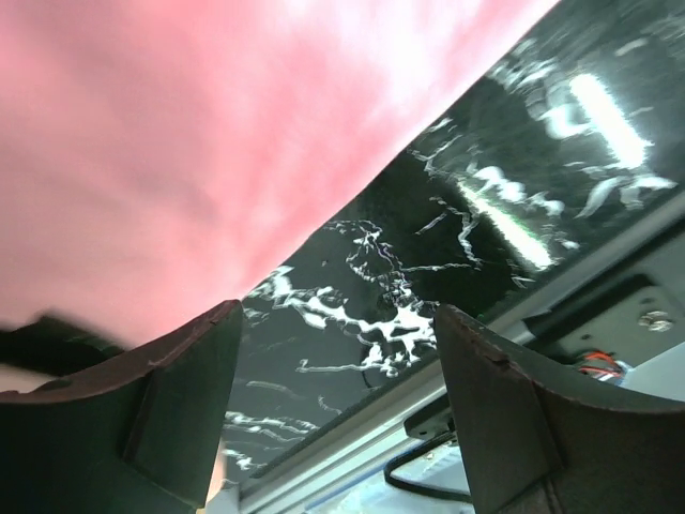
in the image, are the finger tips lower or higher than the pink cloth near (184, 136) lower
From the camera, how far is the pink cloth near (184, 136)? 14.5cm
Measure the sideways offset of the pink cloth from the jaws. 5.4cm to the left
